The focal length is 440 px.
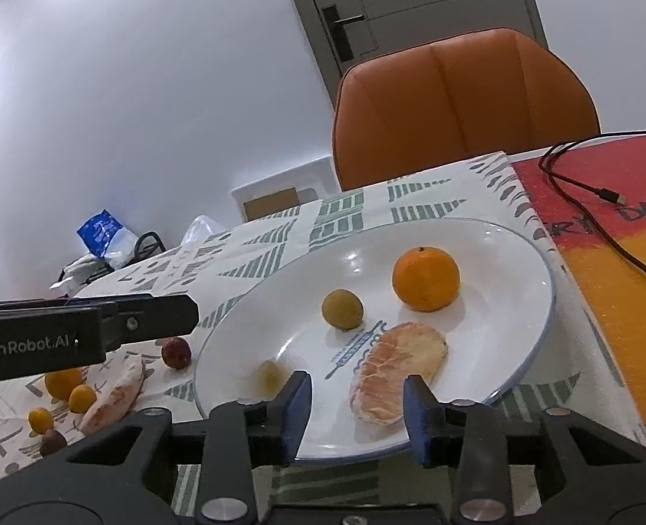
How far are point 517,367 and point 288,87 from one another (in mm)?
1677

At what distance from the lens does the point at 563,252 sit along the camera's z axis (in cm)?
28.4

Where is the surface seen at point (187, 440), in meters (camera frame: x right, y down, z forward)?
(-0.029, 0.037, 0.084)

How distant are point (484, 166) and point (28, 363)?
1.538ft

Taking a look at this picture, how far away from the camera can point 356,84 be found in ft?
2.426

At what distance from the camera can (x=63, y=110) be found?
5.884ft

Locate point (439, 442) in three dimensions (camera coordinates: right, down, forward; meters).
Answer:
(0.025, 0.039, 0.087)

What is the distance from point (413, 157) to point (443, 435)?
27.59 inches

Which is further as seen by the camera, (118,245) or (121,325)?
(118,245)

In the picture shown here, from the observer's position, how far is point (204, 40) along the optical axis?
159.5 centimetres

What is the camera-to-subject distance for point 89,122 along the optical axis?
5.934 ft

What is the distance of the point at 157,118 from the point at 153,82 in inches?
6.35

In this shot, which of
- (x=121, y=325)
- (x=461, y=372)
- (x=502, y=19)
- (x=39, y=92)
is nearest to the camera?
(x=121, y=325)

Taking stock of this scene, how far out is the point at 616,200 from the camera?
1.009ft

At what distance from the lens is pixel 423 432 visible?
0.091 metres

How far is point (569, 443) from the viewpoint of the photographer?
0.068 meters

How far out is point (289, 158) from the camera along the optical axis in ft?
5.845

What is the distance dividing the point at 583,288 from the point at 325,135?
5.162 feet

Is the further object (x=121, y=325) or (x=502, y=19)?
(x=502, y=19)

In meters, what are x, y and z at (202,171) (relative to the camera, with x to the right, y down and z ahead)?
(-0.534, -0.398, 1.863)

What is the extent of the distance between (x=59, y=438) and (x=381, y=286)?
0.272 metres

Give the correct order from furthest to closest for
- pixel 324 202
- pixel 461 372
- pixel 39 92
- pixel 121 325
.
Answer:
1. pixel 39 92
2. pixel 324 202
3. pixel 461 372
4. pixel 121 325

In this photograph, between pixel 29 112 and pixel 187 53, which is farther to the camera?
pixel 29 112
